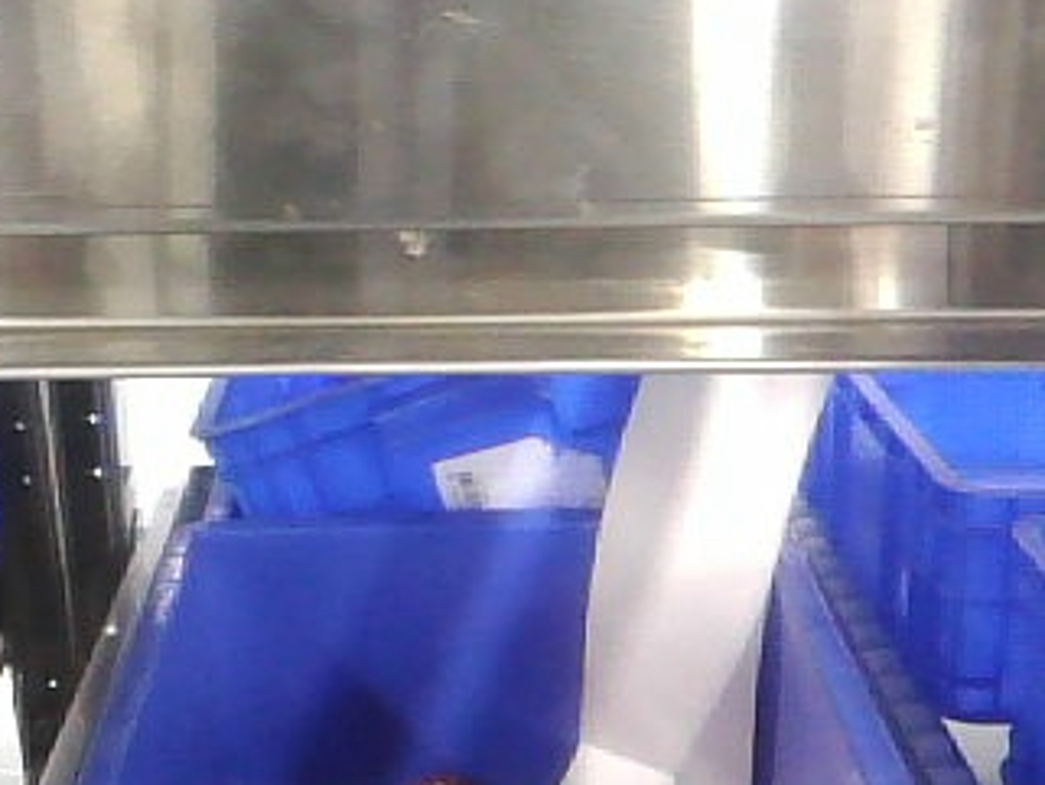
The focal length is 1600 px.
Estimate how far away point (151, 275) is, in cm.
35.0
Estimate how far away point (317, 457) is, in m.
0.966
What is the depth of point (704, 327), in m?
0.350
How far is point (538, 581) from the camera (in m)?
0.928
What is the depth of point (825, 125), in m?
0.309
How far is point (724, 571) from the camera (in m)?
0.878
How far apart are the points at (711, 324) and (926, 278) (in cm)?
4.8
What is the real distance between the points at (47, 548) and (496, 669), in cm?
48.9
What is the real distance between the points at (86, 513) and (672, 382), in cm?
57.2
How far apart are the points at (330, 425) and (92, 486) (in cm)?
39.8
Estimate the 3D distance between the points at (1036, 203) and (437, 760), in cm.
70.9
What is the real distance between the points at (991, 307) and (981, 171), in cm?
4.9
